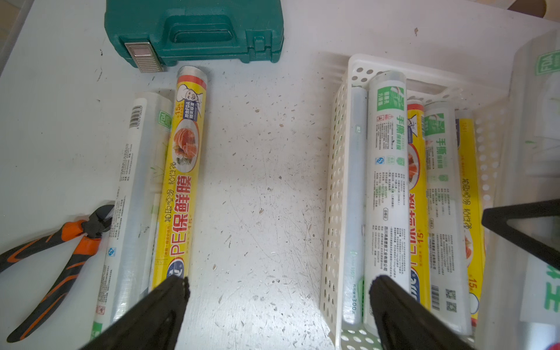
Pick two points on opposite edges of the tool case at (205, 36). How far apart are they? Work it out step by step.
Physical size ≈ 23.3 cm
Edge pixels: (108, 36), (283, 36)
Size in the image = 283 − 108 = 175 px
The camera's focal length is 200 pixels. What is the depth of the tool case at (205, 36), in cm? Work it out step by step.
Distance from the camera = focal length × physical size / size in the image = 200 × 23.3 / 175 = 26.6 cm
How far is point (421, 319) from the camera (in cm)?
6.6
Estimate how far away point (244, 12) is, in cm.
28.1
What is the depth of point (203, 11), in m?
0.278
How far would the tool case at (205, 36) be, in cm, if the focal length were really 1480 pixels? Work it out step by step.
Distance from the camera = focal length × physical size / size in the image = 1480 × 23.3 / 175 = 197.1 cm
